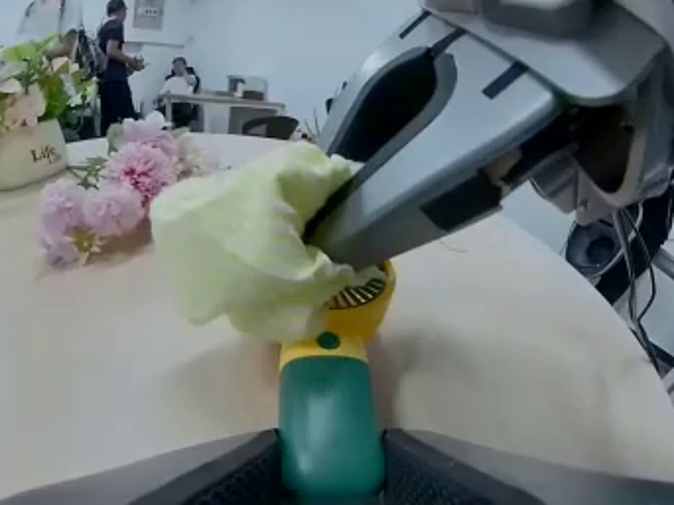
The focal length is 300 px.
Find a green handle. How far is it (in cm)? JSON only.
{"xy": [332, 434], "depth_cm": 9.6}
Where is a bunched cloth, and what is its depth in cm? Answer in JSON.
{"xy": [245, 245], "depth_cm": 9.0}
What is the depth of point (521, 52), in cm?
6.0
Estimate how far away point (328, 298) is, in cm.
11.5
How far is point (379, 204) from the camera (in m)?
0.09
